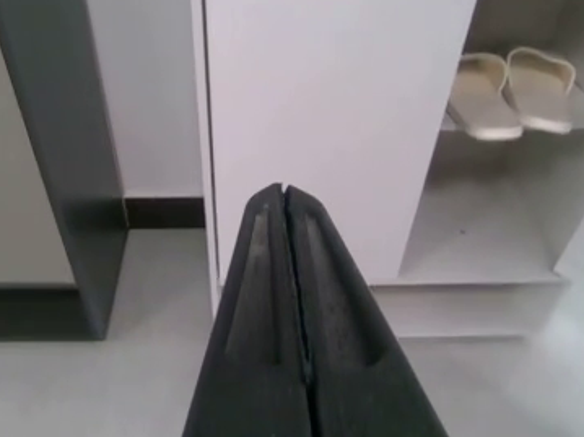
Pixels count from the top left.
- Please report the distance between the lens and point (488, 379). Answer in a sentence.
- From where the picture was taken, point (488, 379) is about 880 millimeters away.
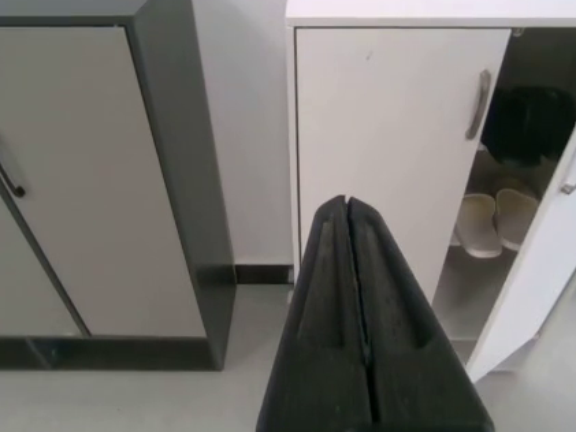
- Please report the distance between the lens and point (222, 256). Answer in a sentence.
- From where the picture was taken, point (222, 256) is about 1080 millimeters away.
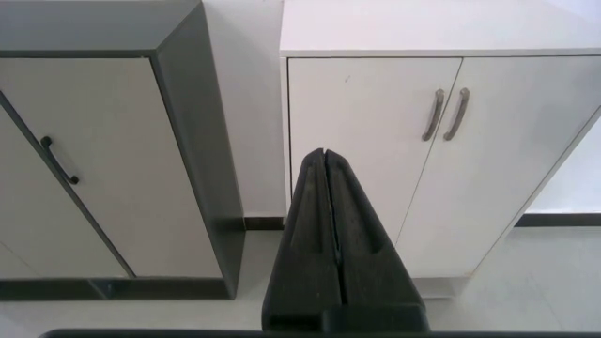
- Please report the distance between the lens and point (103, 245). Answer in a sentence.
- From where the picture was taken, point (103, 245) is about 797 millimeters away.
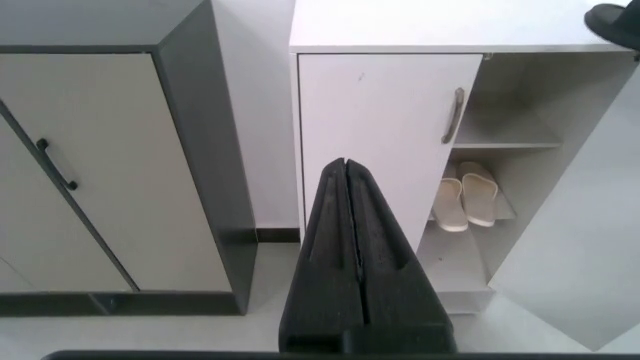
- Please report the distance between the lens and point (509, 307). Answer in a sentence.
- From where the picture was taken, point (509, 307) is about 1031 millimeters away.
